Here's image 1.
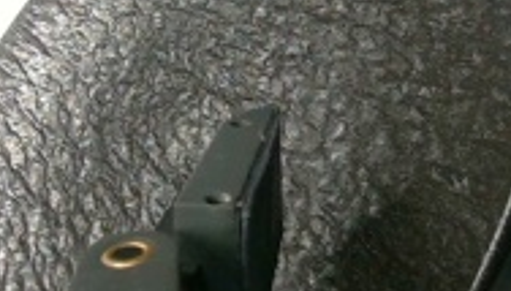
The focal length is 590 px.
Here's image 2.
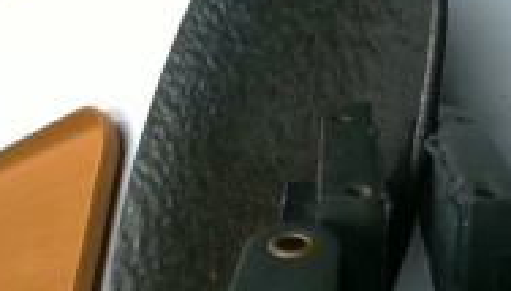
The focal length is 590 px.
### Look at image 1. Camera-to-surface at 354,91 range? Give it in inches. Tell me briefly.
The camera is 4.5 in from the surface at 354,91.

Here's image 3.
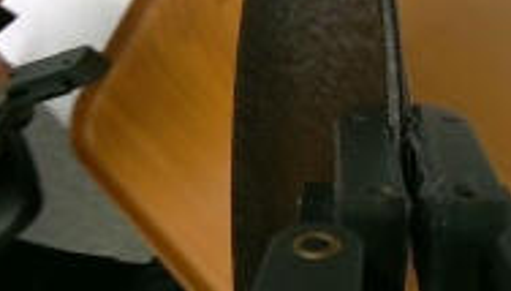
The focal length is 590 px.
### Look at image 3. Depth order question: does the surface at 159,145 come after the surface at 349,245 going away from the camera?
yes

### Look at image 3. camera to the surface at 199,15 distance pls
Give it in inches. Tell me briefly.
The depth is 14.8 in.

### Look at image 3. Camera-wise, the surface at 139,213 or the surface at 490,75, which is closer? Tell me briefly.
Pretty sure it's the surface at 490,75.

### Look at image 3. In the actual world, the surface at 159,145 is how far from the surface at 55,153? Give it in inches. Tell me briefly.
It's about 38.0 in.

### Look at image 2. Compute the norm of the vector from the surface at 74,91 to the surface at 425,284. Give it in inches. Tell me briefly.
Estimated: 11.1 in.

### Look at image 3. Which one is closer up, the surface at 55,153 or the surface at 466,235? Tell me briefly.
The surface at 466,235, by the look of it.

